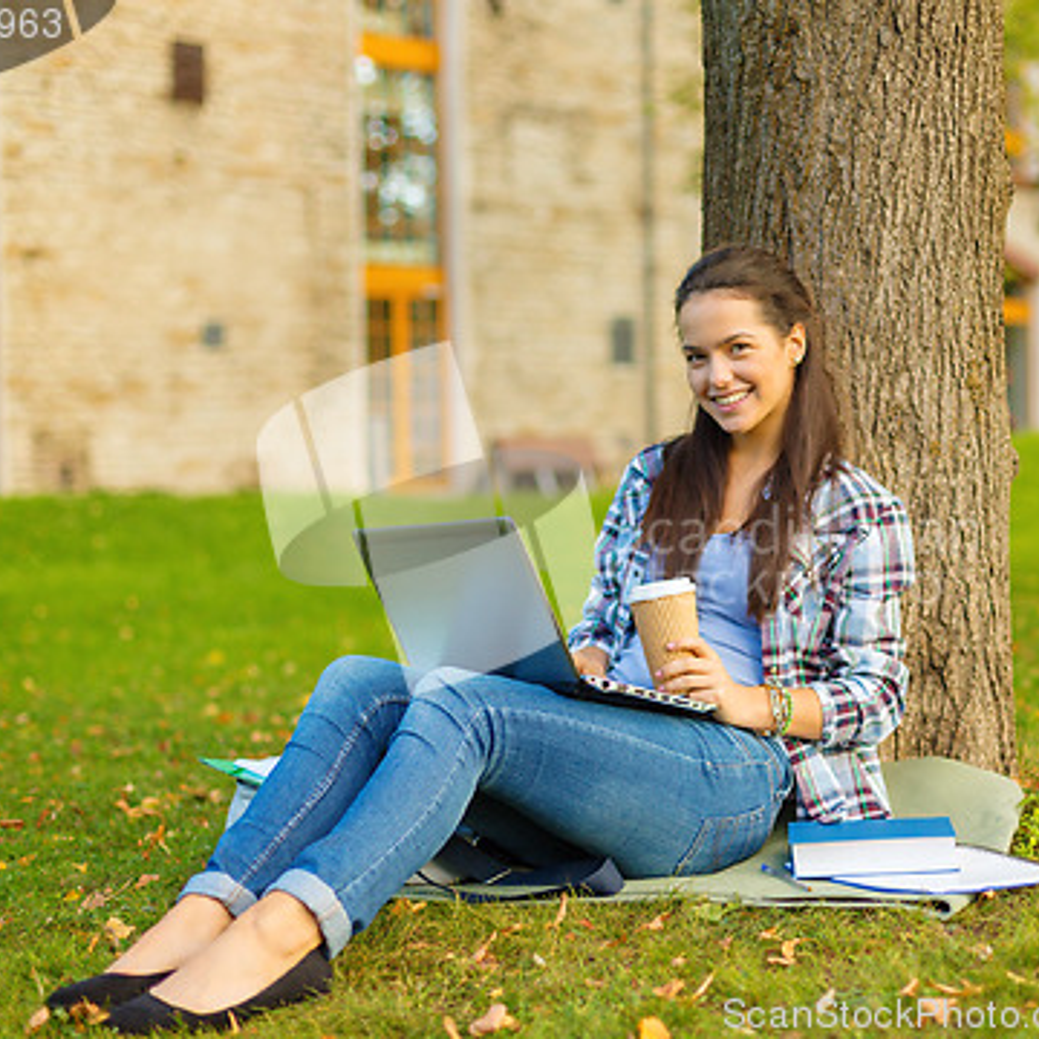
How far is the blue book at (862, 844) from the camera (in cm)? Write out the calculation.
Opposite edges: (789, 852), (955, 843)
Real span ≈ 34.3 cm
Apparent span = √((955 - 789)² + (852 - 843)²) = 166 px
Focal length ≈ 1450 px
Distance from the camera = focal length × real span / apparent span = 1450 × 34.3 / 166 = 299.6 cm
